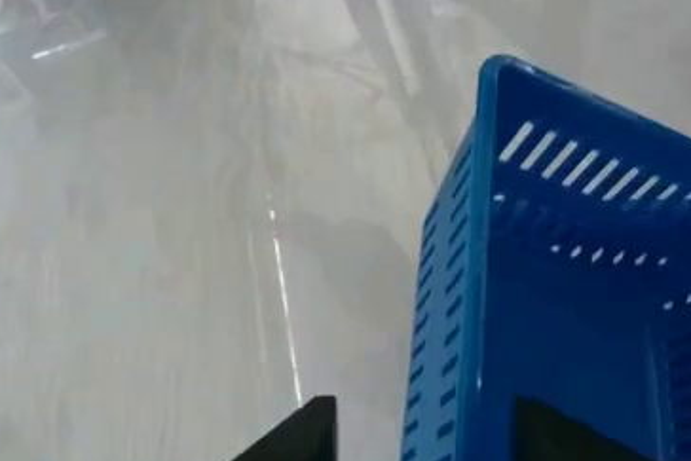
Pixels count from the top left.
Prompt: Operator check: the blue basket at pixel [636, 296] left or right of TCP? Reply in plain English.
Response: Going by the photo, right.

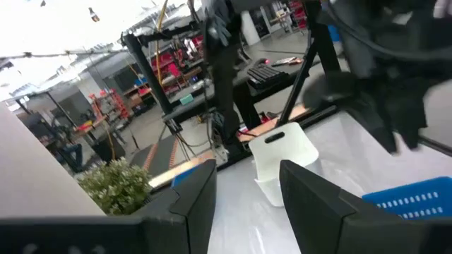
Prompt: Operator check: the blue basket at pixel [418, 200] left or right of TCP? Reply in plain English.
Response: Going by the photo, right.

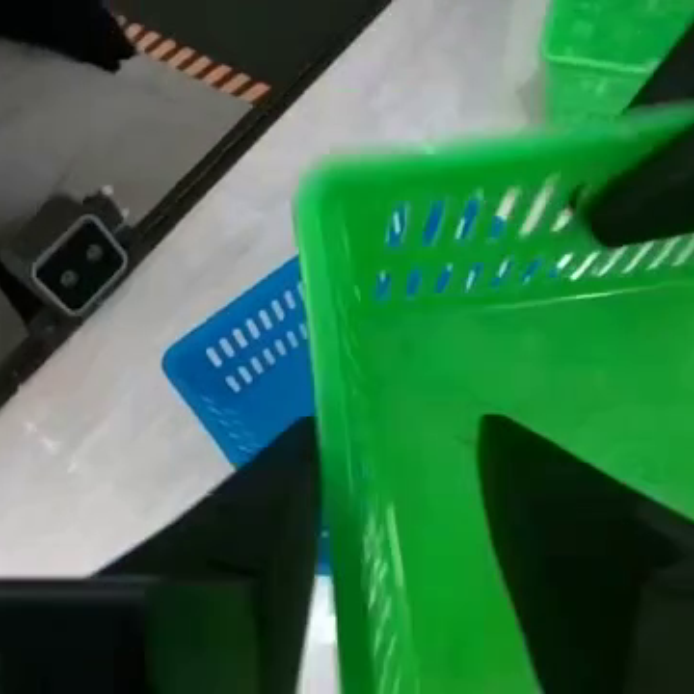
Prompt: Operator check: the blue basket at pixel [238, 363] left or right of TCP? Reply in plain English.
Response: Going by the photo, left.

